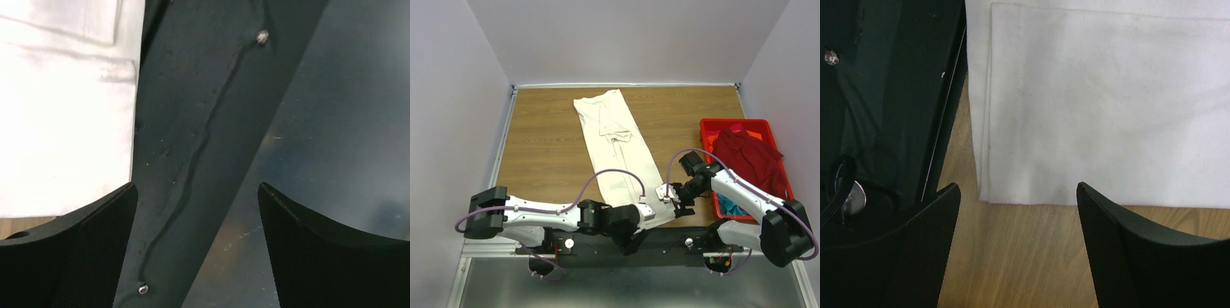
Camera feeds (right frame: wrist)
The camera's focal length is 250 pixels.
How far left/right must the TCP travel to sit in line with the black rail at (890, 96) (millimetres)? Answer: Just about 89 millimetres to the left.
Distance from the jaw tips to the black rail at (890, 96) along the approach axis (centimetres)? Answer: The black rail at (890, 96) is 6 centimetres ahead.
